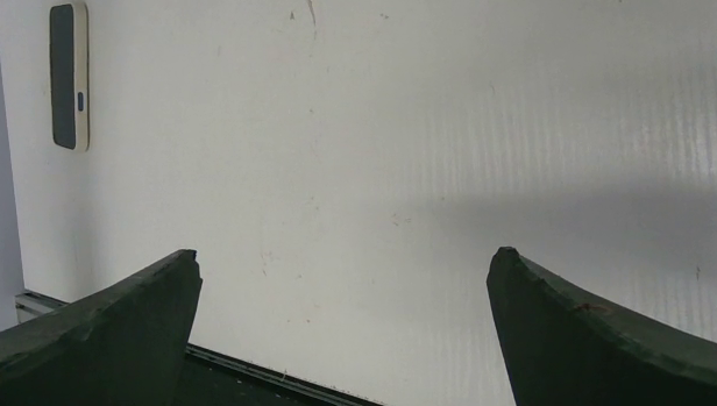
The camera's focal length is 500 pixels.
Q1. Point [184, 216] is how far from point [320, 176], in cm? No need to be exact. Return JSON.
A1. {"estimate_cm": 16}

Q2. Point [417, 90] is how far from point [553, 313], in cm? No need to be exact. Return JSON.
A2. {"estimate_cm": 17}

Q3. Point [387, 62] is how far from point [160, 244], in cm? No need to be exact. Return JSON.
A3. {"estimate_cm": 28}

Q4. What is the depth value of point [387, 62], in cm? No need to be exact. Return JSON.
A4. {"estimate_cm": 26}

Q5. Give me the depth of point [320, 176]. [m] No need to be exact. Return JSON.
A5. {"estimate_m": 0.30}

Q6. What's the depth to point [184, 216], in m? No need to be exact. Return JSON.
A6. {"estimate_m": 0.41}

